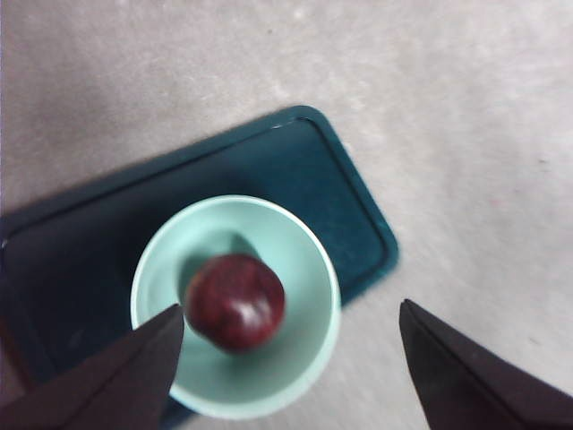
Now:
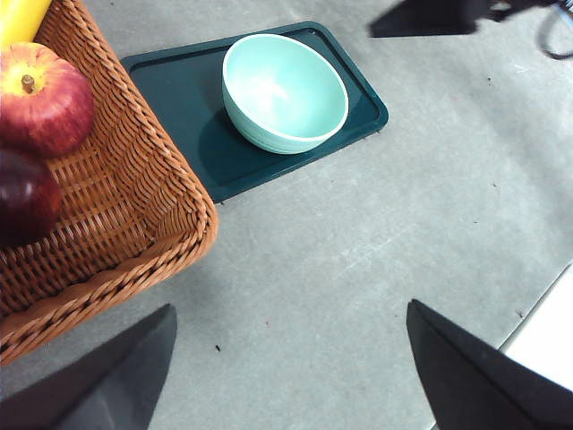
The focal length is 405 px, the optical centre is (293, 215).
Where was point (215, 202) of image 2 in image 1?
out of view
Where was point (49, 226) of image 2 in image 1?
out of view
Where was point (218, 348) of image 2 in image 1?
out of view
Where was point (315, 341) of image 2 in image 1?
out of view
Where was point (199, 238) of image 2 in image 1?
out of view
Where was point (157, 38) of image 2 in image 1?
[54, 171]
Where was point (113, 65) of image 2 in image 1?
out of view
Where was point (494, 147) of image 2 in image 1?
[540, 275]
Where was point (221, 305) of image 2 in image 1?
out of view
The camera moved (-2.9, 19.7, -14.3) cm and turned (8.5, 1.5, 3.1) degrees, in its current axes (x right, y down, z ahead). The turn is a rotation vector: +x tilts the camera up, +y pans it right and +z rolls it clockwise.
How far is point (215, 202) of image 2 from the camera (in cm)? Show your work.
Same point in image 1: out of view, so can't triangulate
Depth by eye ≈ 35.6 cm
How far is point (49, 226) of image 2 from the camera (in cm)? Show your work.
Same point in image 1: out of view, so can't triangulate
Depth by eye ≈ 26.9 cm
